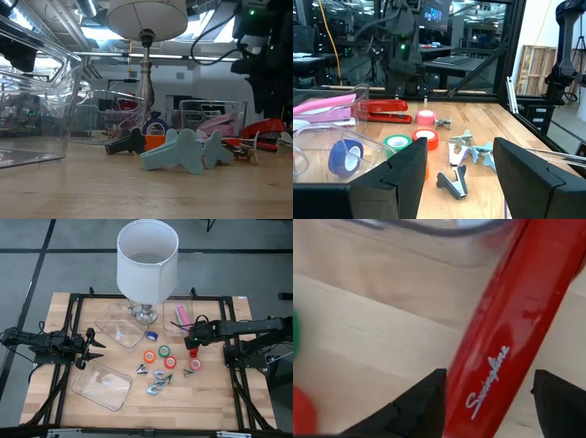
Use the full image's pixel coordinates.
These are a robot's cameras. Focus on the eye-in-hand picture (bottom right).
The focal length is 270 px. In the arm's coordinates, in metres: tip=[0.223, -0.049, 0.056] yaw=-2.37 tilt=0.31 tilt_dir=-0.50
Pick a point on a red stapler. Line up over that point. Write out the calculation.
Red stapler: pixel (535, 312)
Where the gripper would land: (493, 374)
Offset right in the picture ≈ 0.020 m
Offset up in the picture ≈ 0.029 m
Picture right, in the arm's axes = (cos(yaw), sin(yaw)) = (cos(-2.37), sin(-2.37)) = (-0.717, -0.697)
Picture up, in the arm's axes = (-sin(yaw), cos(yaw)) = (0.697, -0.717)
Move = offset right × picture right + offset up × picture up = 0.020 × (-0.717, -0.697) + 0.029 × (0.697, -0.717) = (0.006, -0.035) m
Goal = tip + move = (0.223, -0.049) + (0.006, -0.035) = (0.229, -0.084) m
Length of the move = √(0.006² + (-0.035)²) = 0.036 m
Lined up before the move (within 0.02 m)? 0.036 ≥ 0.02, so no
